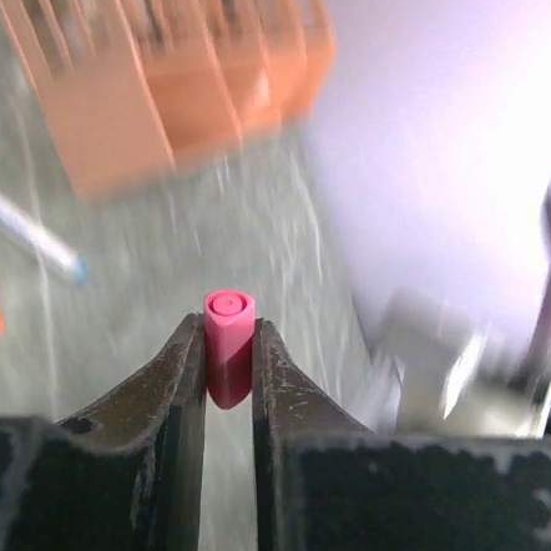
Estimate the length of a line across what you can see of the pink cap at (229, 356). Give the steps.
Physical size ≈ 2.8 cm
Edges: (229, 291), (229, 408)
Size in pixels = 408 - 291 = 117 px
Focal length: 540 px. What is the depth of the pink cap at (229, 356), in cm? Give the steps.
Depth = focal length * physical size / size in pixels = 540 * 2.8 / 117 = 12.9 cm
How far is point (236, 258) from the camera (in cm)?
50.1
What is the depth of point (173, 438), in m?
0.076
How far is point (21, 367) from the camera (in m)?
0.307
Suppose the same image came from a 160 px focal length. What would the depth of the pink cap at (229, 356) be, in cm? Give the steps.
Depth = focal length * physical size / size in pixels = 160 * 2.8 / 117 = 3.8 cm
